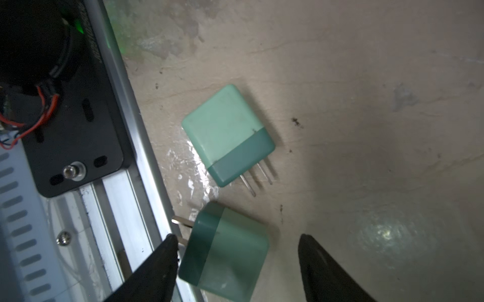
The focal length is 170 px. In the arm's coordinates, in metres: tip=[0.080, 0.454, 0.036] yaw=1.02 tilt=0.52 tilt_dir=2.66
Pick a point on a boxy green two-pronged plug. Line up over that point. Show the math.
Boxy green two-pronged plug: at (229, 136)
Going straight down, the gripper lands at: (240, 244)
Offset right in the image ≈ -0.006 m
Offset up in the image ≈ 0.058 m
Image right, in the arm's axes = (cos(yaw), sin(yaw)) = (cos(1.02), sin(1.02)) = (0.523, 0.852)
Image up, in the arm's axes = (-sin(yaw), cos(yaw)) = (-0.852, 0.523)
Move = offset right × image right + offset up × image up = -0.006 × (0.523, 0.852) + 0.058 × (-0.852, 0.523) = (-0.053, 0.025) m
Goal = tip + move = (0.080, 0.454) + (-0.053, 0.025) = (0.027, 0.479) m
Length of the move = √((-0.053)² + 0.025²) = 0.059 m
Lined up before the move (within 0.02 m)? 0.059 ≥ 0.02, so no
